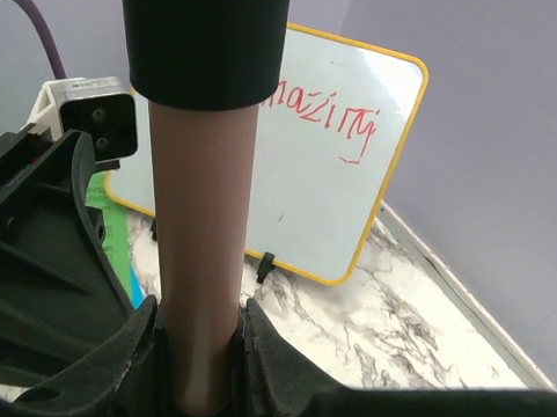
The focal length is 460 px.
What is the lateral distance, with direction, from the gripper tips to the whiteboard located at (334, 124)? That's 5.3 inches right.
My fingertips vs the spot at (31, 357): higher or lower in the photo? The fingertips are higher in the photo.
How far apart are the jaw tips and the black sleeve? 3.8 inches.
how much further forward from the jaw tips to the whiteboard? 14.6 inches ahead.
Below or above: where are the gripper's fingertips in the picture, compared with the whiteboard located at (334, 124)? In the picture, the gripper's fingertips are below the whiteboard located at (334, 124).
